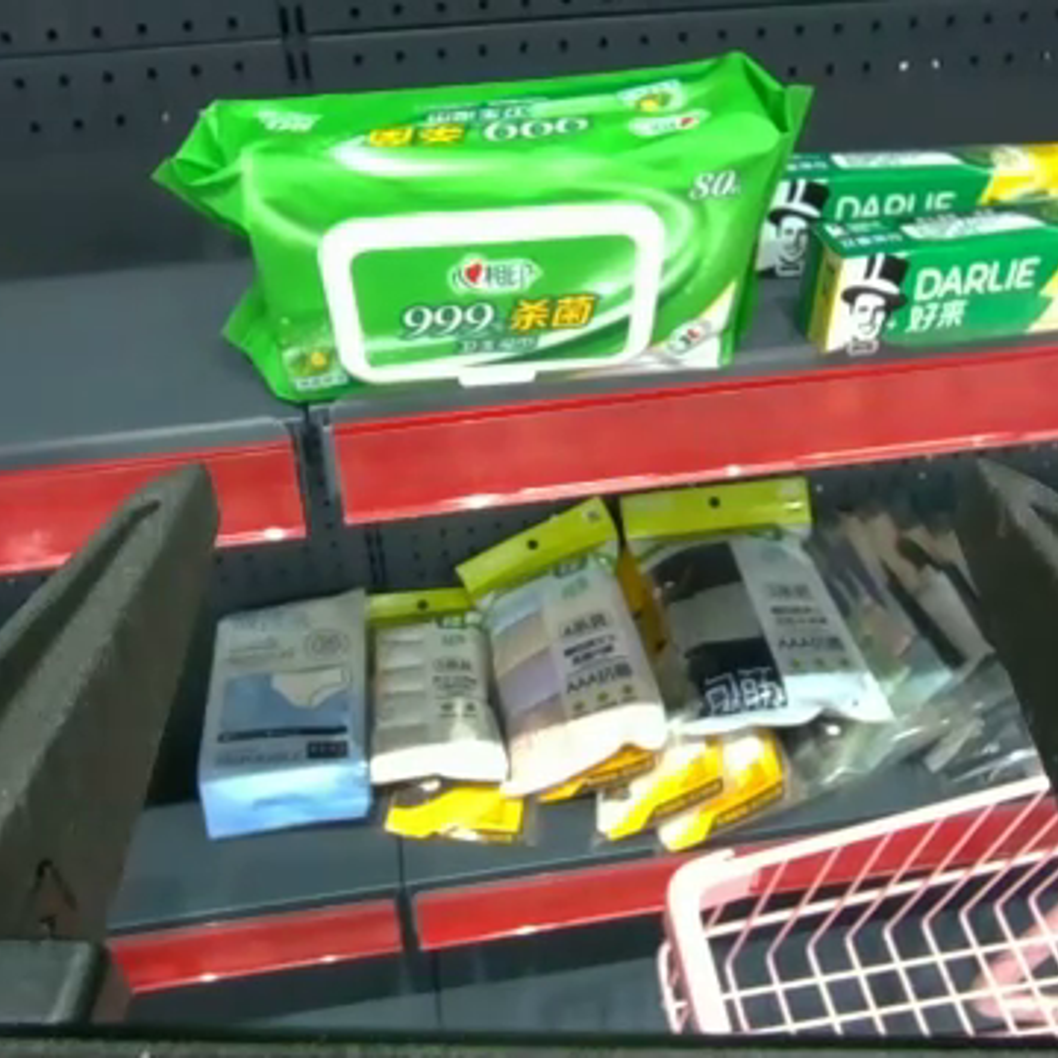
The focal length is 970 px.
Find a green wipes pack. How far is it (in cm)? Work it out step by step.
Location: (501, 230)
Endpoints: (478, 87), (506, 379)
Size in pixels = √((506 − 478)² + (379 − 87)²) = 293 px
True size ≈ 10.5 cm
Depth = focal length × true size / size in pixels = 970 × 10.5 / 293 = 34.8 cm
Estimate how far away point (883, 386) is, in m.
0.412
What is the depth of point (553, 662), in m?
0.725
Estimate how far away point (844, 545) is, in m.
0.844
